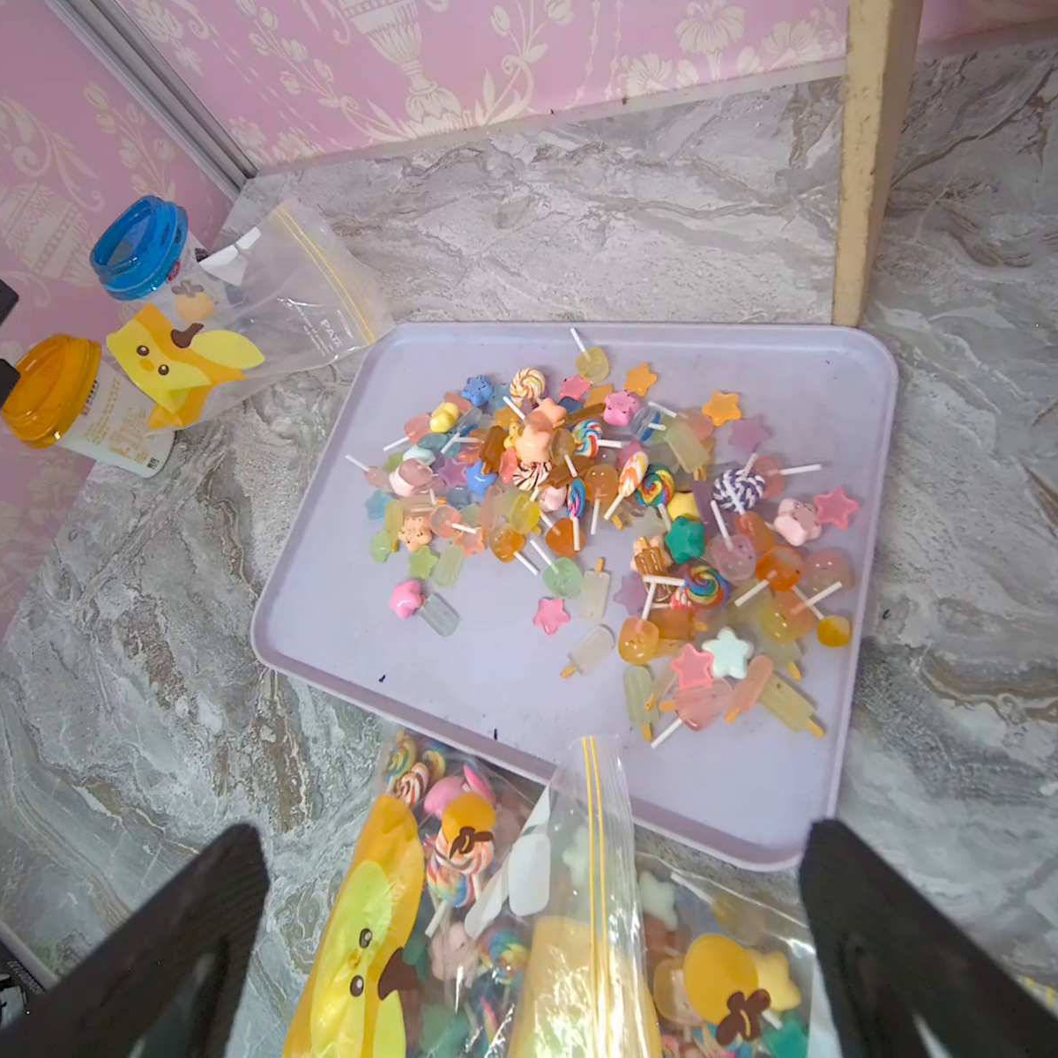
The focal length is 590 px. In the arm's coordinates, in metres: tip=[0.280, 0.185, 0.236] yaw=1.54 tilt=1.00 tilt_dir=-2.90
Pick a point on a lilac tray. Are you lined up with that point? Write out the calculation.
Lilac tray: pixel (732, 787)
Where the gripper would land if lowered straight down: (706, 856)
Offset right in the image ≈ 0.014 m
Offset up in the image ≈ 0.027 m
Image right, in the arm's axes = (cos(yaw), sin(yaw)) = (cos(1.54), sin(1.54)) = (0.031, 1.000)
Image up, in the arm's axes = (-sin(yaw), cos(yaw)) = (-1.000, 0.031)
Move = offset right × image right + offset up × image up = 0.014 × (0.031, 1.000) + 0.027 × (-1.000, 0.031) = (-0.027, 0.015) m
Target = tip + move = (0.280, 0.185) + (-0.027, 0.015) = (0.253, 0.200) m
Distance to move = √((-0.027)² + 0.015²) = 0.031 m
Lined up (within 0.02 m)? 0.031 ≥ 0.02, so no
